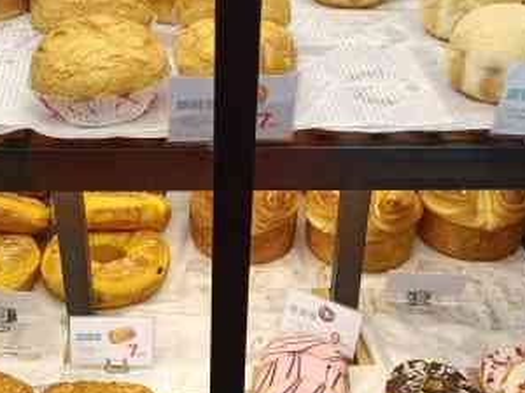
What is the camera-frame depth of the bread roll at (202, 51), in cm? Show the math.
Edges: (173, 47), (295, 47)
Actual size parallel to the image plane ≈ 9.9 cm
Apparent size = 295 - 173 = 122 px
Focal length ≈ 920 px
Distance from the camera = focal length × actual size / apparent size = 920 × 9.9 / 122 = 74.7 cm
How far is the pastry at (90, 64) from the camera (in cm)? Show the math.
Edges: (29, 71), (168, 71)
Actual size parallel to the image plane ≈ 10.0 cm
Apparent size = 168 - 29 = 139 px
Distance from the camera = focal length × actual size / apparent size = 920 × 10.0 / 139 = 66.2 cm
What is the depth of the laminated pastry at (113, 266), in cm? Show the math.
Edges: (39, 271), (170, 269)
Actual size parallel to the image plane ≈ 14.5 cm
Apparent size = √((170 - 39)² + (271 - 269)²) = 131 px
Distance from the camera = focal length × actual size / apparent size = 920 × 14.5 / 131 = 101.8 cm
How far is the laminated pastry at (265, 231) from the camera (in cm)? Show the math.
Edges: (189, 227), (297, 227)
Actual size parallel to the image plane ≈ 12.7 cm
Apparent size = 297 - 189 = 108 px
Distance from the camera = focal length × actual size / apparent size = 920 × 12.7 / 108 = 108.2 cm
